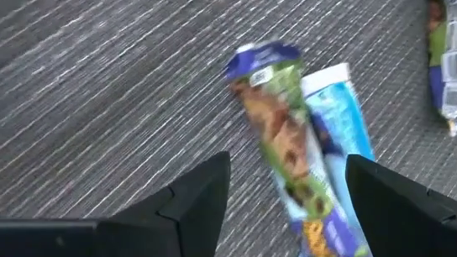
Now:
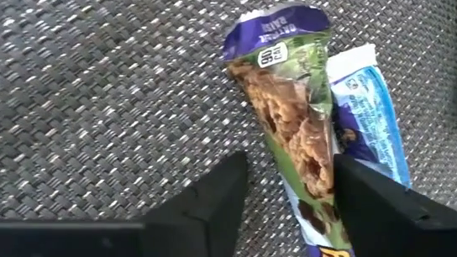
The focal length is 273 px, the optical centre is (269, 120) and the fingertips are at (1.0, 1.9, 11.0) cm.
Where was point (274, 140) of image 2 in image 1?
[263, 138]
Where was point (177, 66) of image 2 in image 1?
[192, 85]
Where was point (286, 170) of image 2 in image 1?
[272, 160]
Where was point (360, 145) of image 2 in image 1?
[331, 143]
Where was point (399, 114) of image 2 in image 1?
[372, 119]
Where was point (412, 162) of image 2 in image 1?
[385, 159]
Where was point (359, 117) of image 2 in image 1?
[327, 121]
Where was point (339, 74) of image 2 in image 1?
[313, 89]
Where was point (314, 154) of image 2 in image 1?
[293, 148]
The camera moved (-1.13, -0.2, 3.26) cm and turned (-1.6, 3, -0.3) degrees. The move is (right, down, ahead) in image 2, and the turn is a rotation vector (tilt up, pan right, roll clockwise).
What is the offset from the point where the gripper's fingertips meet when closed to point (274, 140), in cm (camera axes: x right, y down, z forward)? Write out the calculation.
Match in image 1: (263, 138)
Lens distortion: small
Corrected for the turn = (263, 138) rotated by (1.6, -3, 0.3) degrees = (249, 130)
Disparity in x = 249 − 274 = -25 px
Pixels from centre = 249 − 269 = -20 px
Depth = (focal length × move right − pixels from centre × move ahead) / disparity = (273 × (-1.13) − (-20) × 3.26) / (-25) = (-308.49 − (-65.2)) / (-25) = -243.29 / (-25) = 9.7 cm
Right of the camera = (x − centre x) × depth / focal length = (274 − 269) × 9.7 / 273 = 0.2 cm
Down from the camera = (y − centre y) × depth / focal length = (140 − 120) × 9.7 / 273 = 0.7 cm
From the fingertips = (right, down, depth) − fingertips = (0.2, 0.7, 9.7) − (1.0, 1.9, 11.0) = (-0.8, -1.2, -1.3) cm
Between the fingers? maybe
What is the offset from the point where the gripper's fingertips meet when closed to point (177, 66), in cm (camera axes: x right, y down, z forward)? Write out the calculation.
Match in image 1: (192, 85)
Lens distortion: small
Corrected for the turn = (192, 85) rotated by (1.6, -3, 0.3) degrees = (176, 76)
Disparity in y = 76 − 66 = 10 px
Pixels from centre = 76 − 120 = -44 px
Depth = (focal length × move down − pixels from centre × move ahead) / disparity = (273 × (-0.2) − (-44) × 3.26) / 10 = (-54.6 − (-143.44)) / 10 = 88.84 / 10 = 8.9 cm
Right of the camera = (x − centre x) × depth / focal length = (177 − 269) × 8.9 / 273 = -3.0 cm
Down from the camera = (y − centre y) × depth / focal length = (66 − 120) × 8.9 / 273 = -1.8 cm
From the fingertips = (right, down, depth) − fingertips = (-3.0, -1.8, 8.9) − (1.0, 1.9, 11.0) = (-4.0, -3.7, -2.1) cm
Between the fingers? no
